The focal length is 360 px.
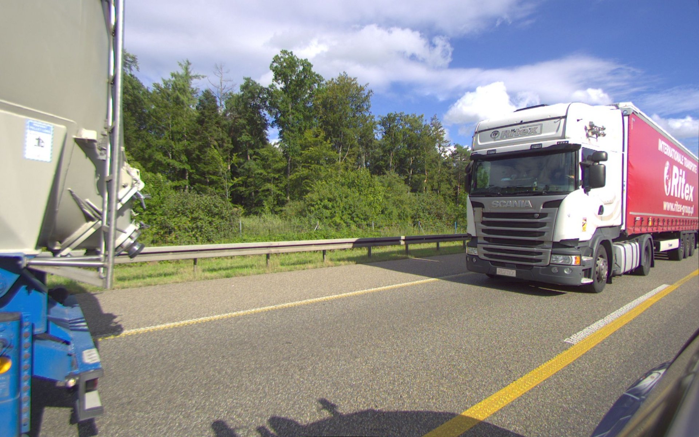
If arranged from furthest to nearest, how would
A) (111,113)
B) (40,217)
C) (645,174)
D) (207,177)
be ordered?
(207,177) > (645,174) > (111,113) > (40,217)

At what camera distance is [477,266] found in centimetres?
790

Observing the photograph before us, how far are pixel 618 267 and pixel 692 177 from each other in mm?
9030

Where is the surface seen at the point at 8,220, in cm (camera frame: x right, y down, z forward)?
(-179, 3, 193)

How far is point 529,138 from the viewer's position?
7.13 m

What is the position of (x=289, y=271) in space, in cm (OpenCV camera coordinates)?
(-145, 144, 938)

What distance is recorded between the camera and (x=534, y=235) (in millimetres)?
7260

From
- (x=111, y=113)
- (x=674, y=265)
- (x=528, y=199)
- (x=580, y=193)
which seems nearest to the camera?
(x=111, y=113)

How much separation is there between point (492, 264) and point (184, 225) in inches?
508

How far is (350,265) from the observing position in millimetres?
10644

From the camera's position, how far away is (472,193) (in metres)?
8.17

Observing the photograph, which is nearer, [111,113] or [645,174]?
[111,113]

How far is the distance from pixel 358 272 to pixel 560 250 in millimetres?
4618

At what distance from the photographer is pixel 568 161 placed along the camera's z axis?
27.7 ft

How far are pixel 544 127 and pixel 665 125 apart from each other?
608 centimetres

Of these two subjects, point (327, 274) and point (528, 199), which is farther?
point (327, 274)

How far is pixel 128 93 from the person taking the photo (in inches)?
97.0

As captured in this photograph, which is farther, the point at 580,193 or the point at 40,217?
the point at 580,193

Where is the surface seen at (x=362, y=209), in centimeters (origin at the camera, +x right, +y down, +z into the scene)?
(112, -27, 2322)

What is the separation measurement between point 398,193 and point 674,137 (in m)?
17.2

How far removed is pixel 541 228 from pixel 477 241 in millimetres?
1368

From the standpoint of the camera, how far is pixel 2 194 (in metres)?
1.87

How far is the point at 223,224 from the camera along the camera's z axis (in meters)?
17.4
